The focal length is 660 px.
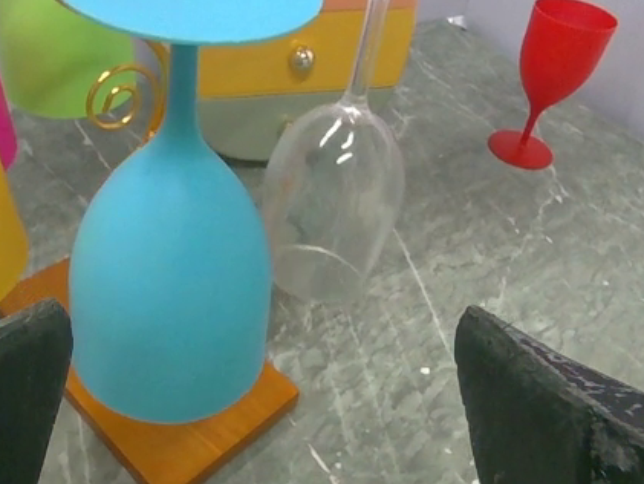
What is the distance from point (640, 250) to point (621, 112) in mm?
301

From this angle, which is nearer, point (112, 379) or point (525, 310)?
point (112, 379)

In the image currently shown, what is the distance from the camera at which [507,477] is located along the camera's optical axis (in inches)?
4.53

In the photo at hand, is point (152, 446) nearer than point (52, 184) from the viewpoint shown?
Yes

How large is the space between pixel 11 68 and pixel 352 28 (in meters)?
0.31

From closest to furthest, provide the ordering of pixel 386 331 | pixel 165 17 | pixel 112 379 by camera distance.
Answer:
1. pixel 165 17
2. pixel 112 379
3. pixel 386 331

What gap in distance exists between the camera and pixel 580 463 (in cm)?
8.8

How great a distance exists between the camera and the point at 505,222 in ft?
2.21

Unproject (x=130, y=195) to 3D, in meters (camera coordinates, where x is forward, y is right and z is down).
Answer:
(0.223, -0.066, -0.016)

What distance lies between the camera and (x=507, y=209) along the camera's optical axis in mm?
691

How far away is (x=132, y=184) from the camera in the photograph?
0.733 feet

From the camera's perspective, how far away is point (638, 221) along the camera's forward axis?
71.1 centimetres

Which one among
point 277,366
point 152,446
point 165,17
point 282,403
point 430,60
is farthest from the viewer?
point 430,60

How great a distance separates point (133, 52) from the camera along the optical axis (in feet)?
1.31

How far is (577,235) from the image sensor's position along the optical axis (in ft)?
2.22

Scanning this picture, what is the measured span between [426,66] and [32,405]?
33.06 inches

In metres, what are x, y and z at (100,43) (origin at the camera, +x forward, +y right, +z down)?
(0.372, -0.128, -0.114)

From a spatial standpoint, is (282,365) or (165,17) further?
(282,365)

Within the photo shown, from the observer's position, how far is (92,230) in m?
0.24

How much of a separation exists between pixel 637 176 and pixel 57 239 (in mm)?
632

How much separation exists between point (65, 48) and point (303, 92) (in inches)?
11.04

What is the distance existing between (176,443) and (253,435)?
5.2cm

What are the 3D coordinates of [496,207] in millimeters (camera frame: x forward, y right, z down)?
(691, 179, -36)
